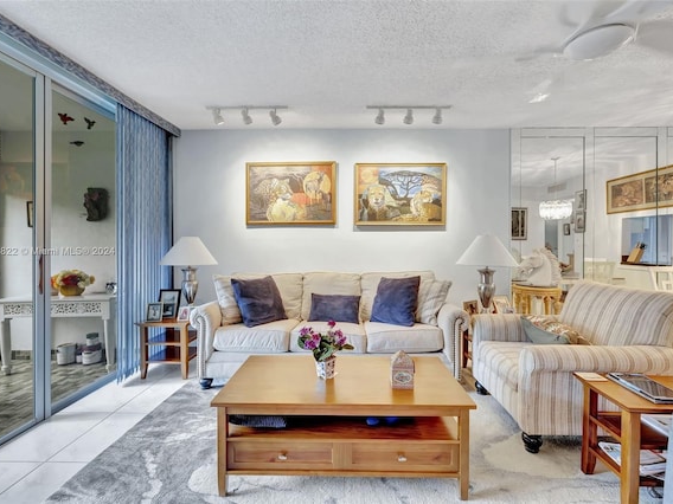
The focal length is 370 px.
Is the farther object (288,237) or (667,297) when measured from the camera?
(288,237)

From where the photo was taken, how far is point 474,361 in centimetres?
297

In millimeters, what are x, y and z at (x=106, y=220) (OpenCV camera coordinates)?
(-2001, -273, 3217)

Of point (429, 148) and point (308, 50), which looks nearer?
point (308, 50)

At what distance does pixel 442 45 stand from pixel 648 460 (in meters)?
2.49

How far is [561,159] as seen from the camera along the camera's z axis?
4.08m

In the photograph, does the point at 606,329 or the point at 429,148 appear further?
the point at 429,148

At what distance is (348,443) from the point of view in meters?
1.73

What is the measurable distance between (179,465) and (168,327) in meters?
1.58

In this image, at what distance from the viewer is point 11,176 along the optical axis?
2.40 meters

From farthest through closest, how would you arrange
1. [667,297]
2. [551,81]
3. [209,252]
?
[209,252]
[551,81]
[667,297]

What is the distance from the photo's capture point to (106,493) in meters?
1.78

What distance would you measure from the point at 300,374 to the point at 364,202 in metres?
2.30

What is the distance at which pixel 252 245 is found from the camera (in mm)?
4145

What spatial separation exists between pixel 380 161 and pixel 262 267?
70.1 inches

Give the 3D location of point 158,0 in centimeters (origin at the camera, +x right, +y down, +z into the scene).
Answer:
(-93, -132, 193)

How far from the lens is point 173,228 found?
4188 mm

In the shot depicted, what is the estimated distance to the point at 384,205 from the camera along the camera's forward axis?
13.2 ft

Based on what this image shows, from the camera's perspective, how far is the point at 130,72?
275cm

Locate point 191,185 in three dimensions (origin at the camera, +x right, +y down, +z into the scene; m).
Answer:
(-1.64, -0.76, 4.17)

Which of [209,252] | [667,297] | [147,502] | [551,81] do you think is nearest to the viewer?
[147,502]

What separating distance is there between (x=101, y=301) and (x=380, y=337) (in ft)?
7.86

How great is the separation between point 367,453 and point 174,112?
3438mm
